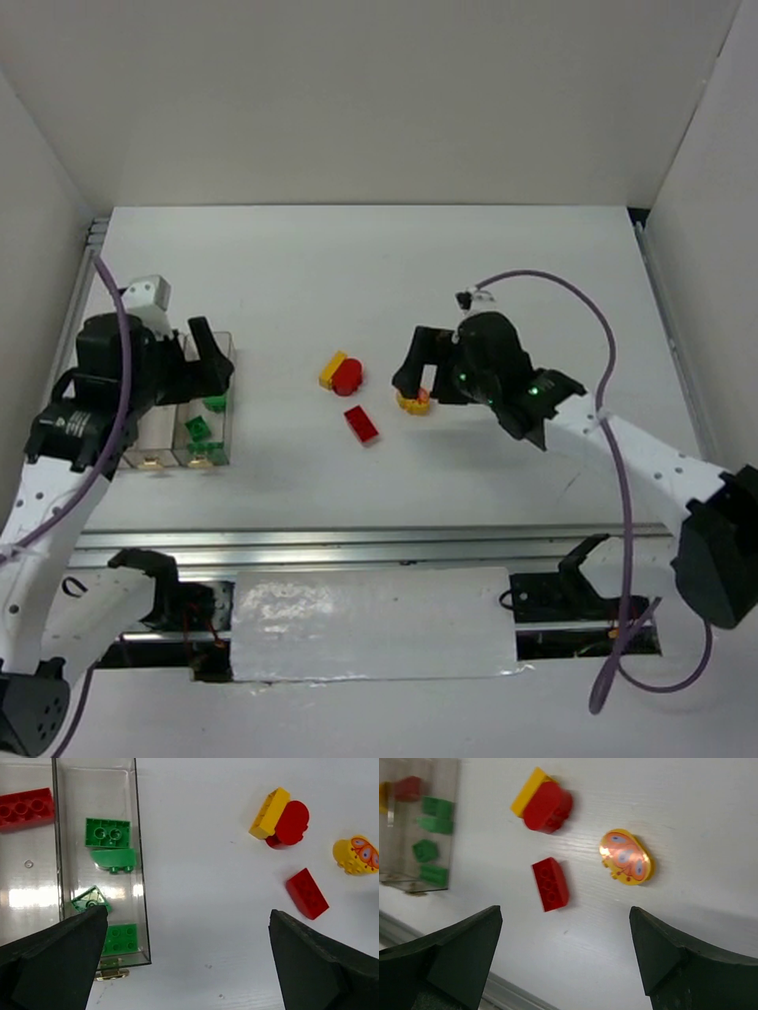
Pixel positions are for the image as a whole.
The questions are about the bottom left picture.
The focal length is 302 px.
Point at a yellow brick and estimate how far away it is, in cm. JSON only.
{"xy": [270, 813], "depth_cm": 37.8}
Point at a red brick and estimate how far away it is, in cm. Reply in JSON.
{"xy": [19, 809], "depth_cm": 30.9}
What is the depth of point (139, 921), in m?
0.353
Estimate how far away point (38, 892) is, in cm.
32.5
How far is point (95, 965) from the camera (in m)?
0.137
